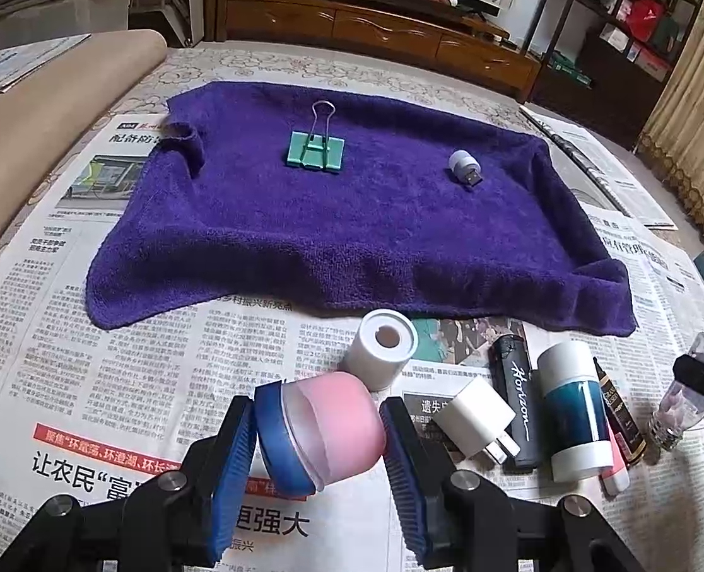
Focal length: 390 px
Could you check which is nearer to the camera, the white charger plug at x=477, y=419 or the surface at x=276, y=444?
surface at x=276, y=444
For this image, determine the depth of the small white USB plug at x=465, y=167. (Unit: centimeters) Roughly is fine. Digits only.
31
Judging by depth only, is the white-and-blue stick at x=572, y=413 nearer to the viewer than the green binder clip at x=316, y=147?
yes
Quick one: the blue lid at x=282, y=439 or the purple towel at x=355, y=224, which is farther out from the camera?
purple towel
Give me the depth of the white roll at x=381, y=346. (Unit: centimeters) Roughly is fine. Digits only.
17
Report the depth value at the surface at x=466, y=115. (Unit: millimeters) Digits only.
458
